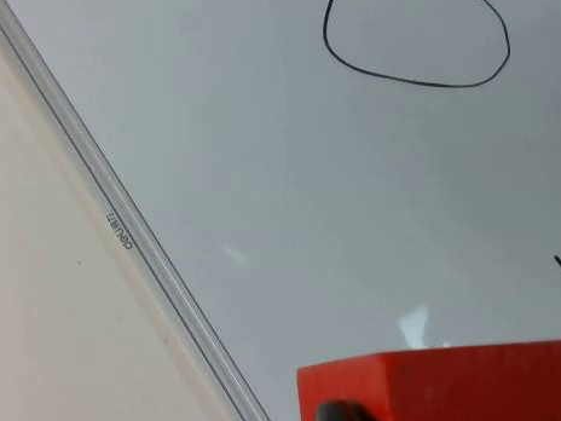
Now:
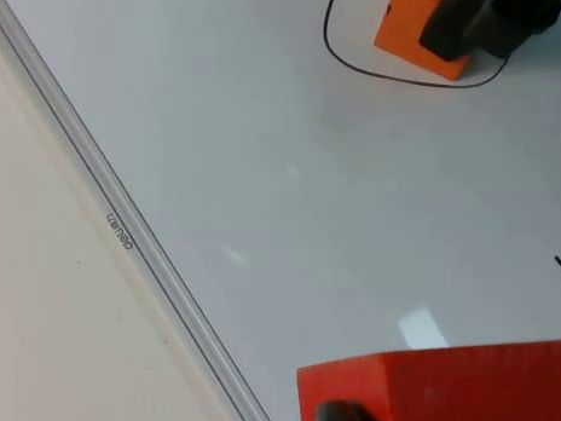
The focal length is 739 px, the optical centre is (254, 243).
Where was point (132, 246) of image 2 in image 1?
[132, 246]
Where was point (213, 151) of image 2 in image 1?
[213, 151]
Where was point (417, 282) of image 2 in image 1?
[417, 282]
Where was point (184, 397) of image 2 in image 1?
[184, 397]
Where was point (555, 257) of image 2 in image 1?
[555, 256]
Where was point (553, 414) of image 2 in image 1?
[556, 411]
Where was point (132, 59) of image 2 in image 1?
[132, 59]
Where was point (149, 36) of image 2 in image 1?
[149, 37]
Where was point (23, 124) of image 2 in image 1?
[23, 123]
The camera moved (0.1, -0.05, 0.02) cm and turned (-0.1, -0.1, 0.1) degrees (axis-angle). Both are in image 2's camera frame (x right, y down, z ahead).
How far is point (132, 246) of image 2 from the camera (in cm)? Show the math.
In image 1: (132, 246)
Lens distortion: small
Corrected for the turn = (132, 246) rotated by (0.1, 0.1, -0.1) degrees = (133, 245)
Disparity in x = 133 − 132 = 1 px, too small to triangulate
Depth ≈ 37.6 cm
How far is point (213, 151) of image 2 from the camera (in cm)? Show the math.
In image 1: (213, 151)
Lens distortion: small
Corrected for the turn = (213, 151) rotated by (0.1, 0.1, -0.1) degrees = (214, 150)
Disparity in x = 214 − 213 = 1 px, too small to triangulate
Depth ≈ 39.7 cm
